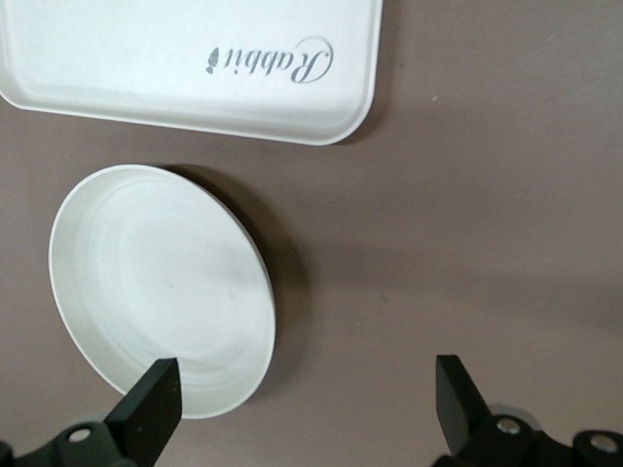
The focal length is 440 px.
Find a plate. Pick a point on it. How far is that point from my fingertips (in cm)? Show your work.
Where the fingertips would meet: pixel (308, 364), depth ≈ 16.4 cm
Plate: pixel (158, 274), depth ≈ 33.5 cm
Forward = object depth − fingertip depth = 33.5 − 16.4 = 17.1 cm
Right of the fingertips ≈ -12.7 cm
Down from the fingertips ≈ -0.7 cm
Straight-line distance = √(forward² + right² + down²) = √(17.1² + (-12.7)² + (-0.7)²) = 21.3 cm
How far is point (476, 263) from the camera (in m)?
0.256
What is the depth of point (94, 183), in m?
0.312
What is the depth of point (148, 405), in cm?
12.4
